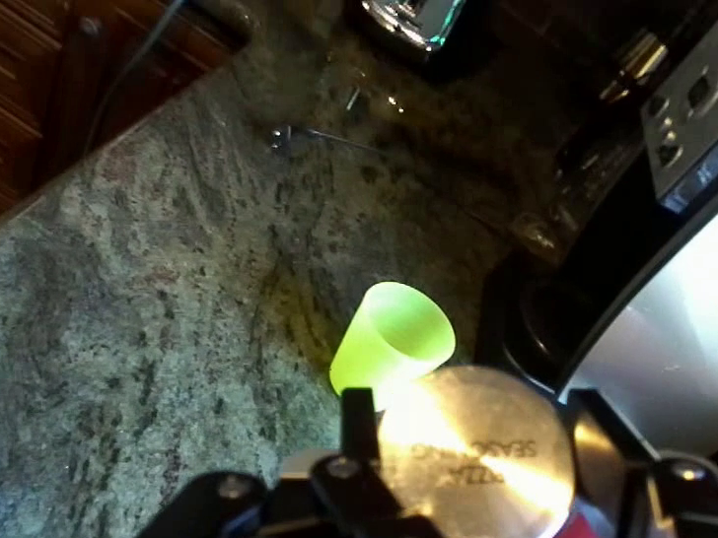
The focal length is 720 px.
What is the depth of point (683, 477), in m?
0.12
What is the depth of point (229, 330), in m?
0.56
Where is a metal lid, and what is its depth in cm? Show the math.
Location: (472, 432)
Edges: (405, 387), (559, 529)
Size in the image = sqrt((559 - 405)^2 + (529 - 387)^2) = 209 px
Real size ≈ 4.4 cm
Distance = focal length * real size / size in the image = 720 * 4.4 / 209 = 15.2 cm
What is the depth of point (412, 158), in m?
0.85
